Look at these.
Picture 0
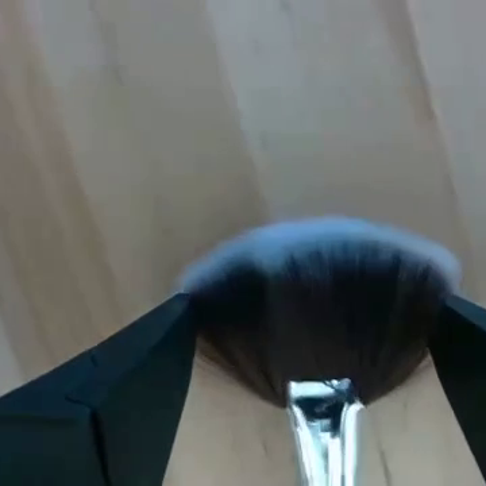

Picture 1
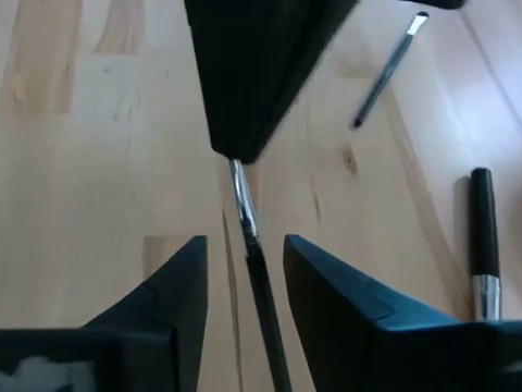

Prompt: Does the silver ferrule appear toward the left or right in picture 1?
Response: Right.

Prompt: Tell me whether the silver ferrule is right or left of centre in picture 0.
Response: Right.

